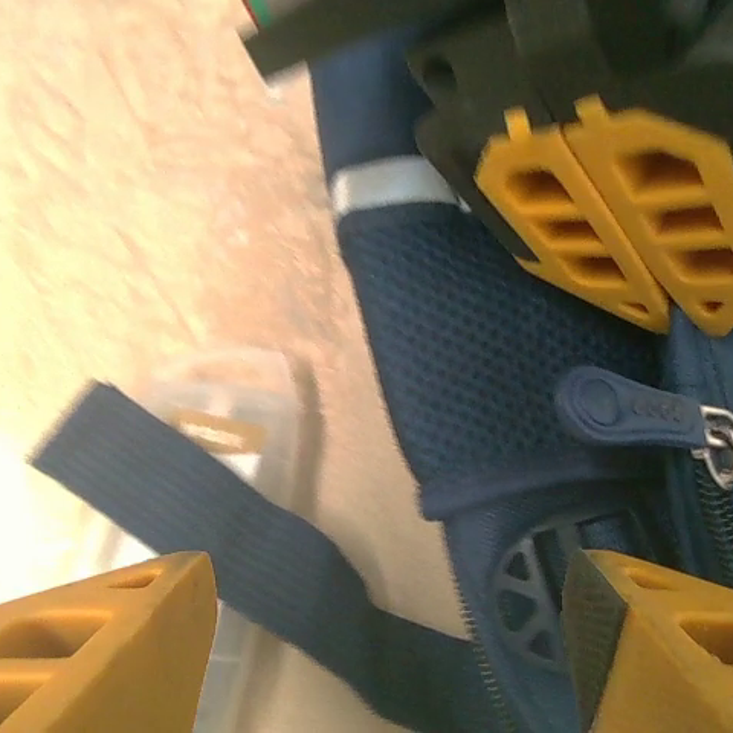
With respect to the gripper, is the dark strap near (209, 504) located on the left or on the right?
left

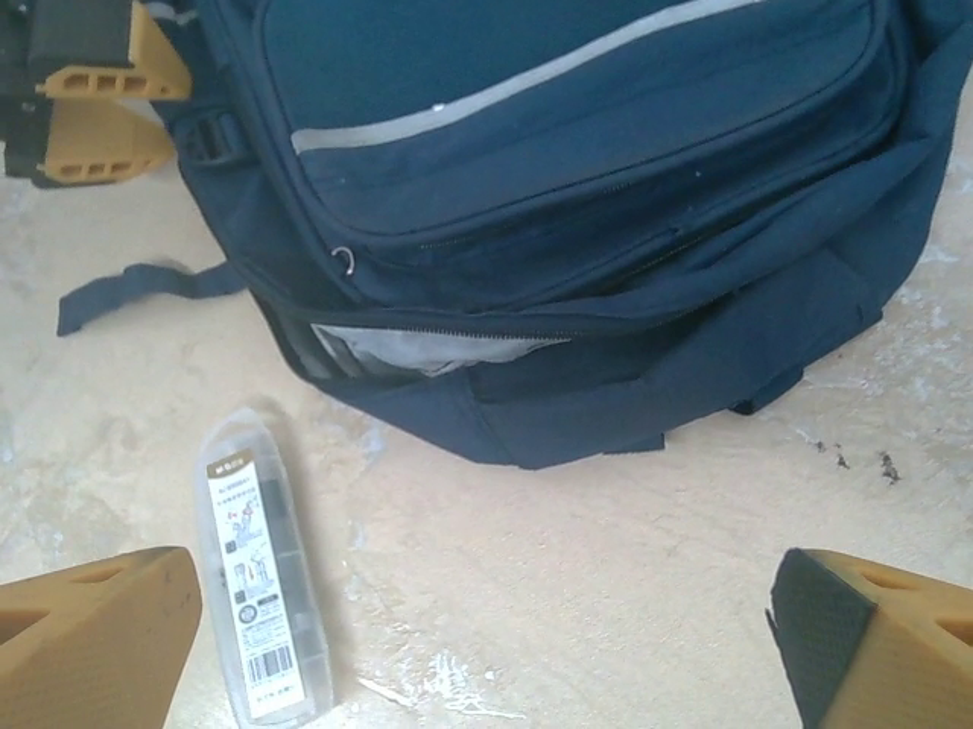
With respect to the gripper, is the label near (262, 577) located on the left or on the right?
left

